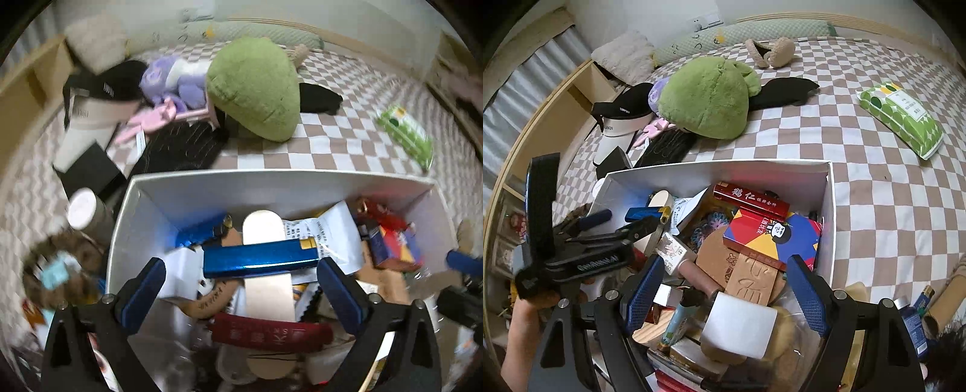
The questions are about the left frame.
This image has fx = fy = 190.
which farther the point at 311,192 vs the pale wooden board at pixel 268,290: the point at 311,192
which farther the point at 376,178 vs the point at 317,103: the point at 317,103
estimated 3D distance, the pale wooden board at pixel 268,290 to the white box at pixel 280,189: 0.07 m
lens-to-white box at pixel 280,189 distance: 0.13 m
